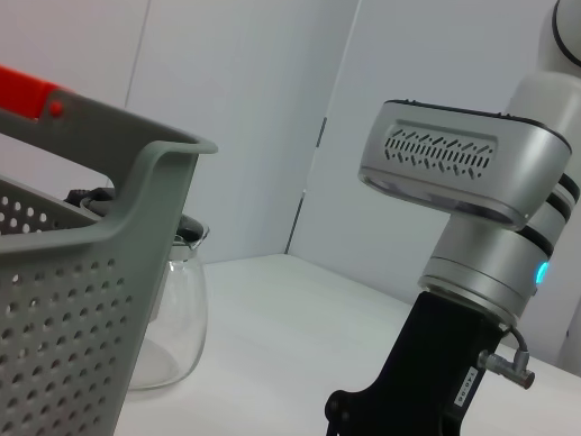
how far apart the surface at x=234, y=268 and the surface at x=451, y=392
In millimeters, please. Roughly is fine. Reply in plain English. It comes to 551 mm.
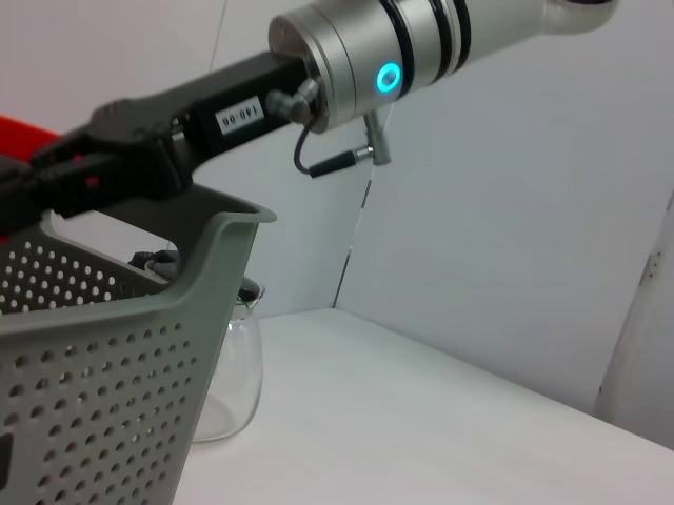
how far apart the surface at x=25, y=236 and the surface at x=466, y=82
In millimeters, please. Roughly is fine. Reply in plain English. It comes to 678 mm.
